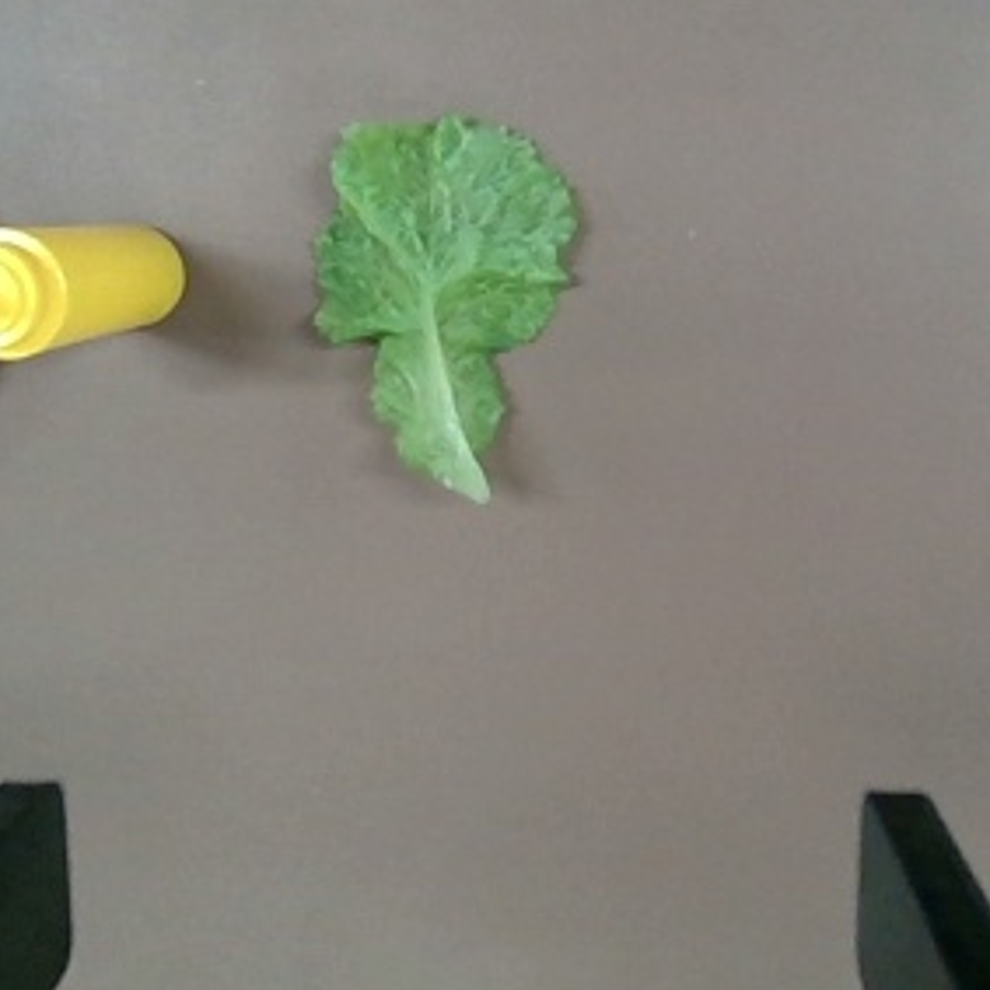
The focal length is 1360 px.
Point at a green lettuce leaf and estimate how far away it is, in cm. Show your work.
Position in the image: (442, 246)
Edge pixels: (379, 413), (486, 124)
Apparent size = √((486 - 379)² + (413 - 124)²) = 308 px
Physical size ≈ 13.7 cm
Distance from the camera = focal length × physical size / apparent size = 1360 × 13.7 / 308 = 60.5 cm
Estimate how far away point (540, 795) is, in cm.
63.6
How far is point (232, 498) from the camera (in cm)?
63.3
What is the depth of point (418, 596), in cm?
63.1
